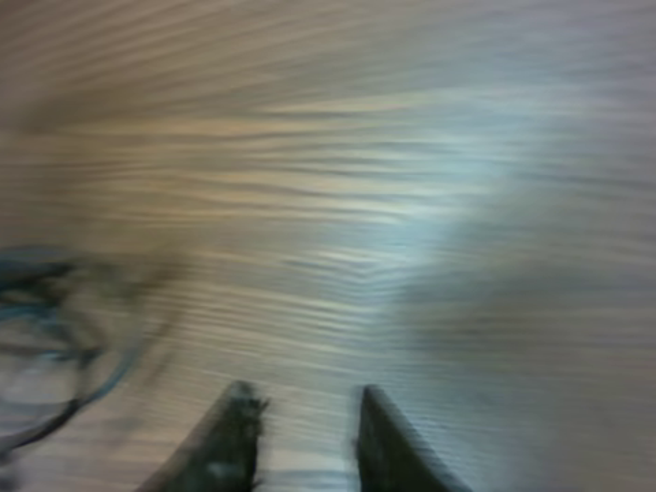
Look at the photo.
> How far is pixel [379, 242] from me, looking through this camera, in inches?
7.7 inches
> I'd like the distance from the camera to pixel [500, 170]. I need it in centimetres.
18.1 centimetres
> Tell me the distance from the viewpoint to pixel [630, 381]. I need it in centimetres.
17.0 centimetres
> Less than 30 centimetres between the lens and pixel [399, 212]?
yes
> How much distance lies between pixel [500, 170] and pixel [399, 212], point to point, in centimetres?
4.4 centimetres
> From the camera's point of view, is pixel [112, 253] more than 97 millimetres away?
yes
